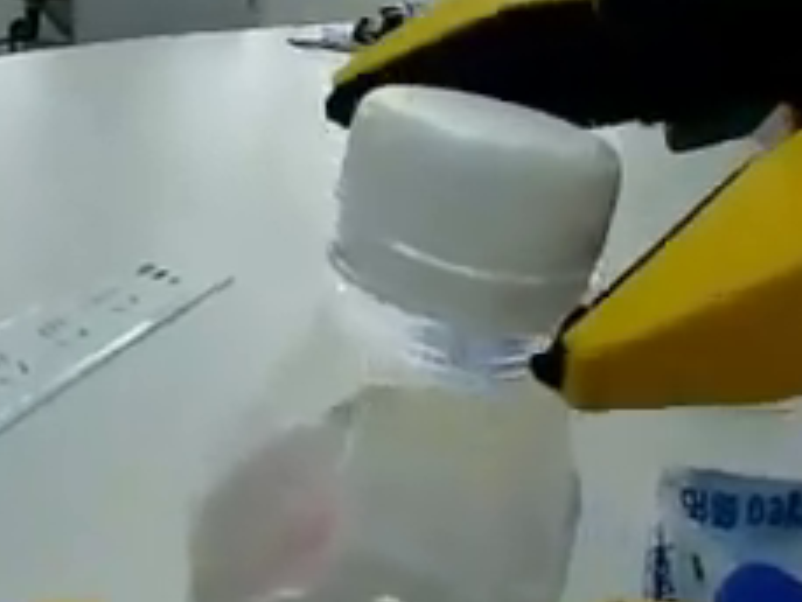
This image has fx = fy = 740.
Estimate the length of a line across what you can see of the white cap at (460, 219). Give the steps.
Real size ≈ 2.9 cm
Endpoints: (339, 179), (592, 263)
Size in the image = √((592 - 339)² + (263 - 179)²) = 267 px
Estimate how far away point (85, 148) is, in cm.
60.1
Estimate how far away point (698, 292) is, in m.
0.071
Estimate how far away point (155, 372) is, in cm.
32.7
